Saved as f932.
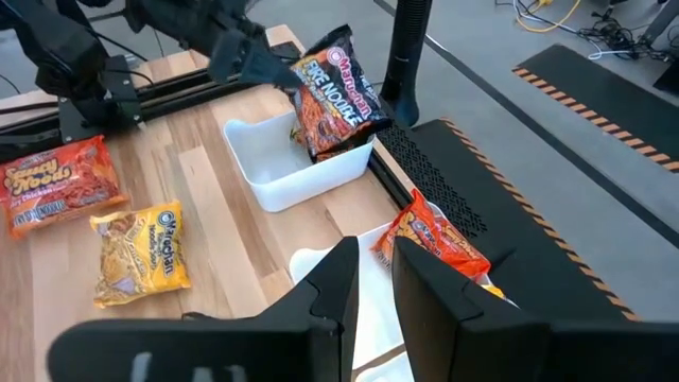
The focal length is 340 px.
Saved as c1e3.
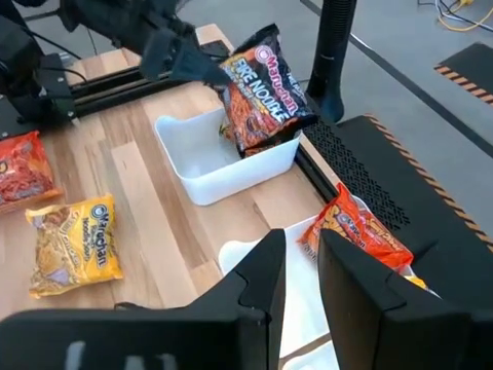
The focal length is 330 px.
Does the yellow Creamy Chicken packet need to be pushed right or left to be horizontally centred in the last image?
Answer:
Right
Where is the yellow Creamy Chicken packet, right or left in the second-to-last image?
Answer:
Left
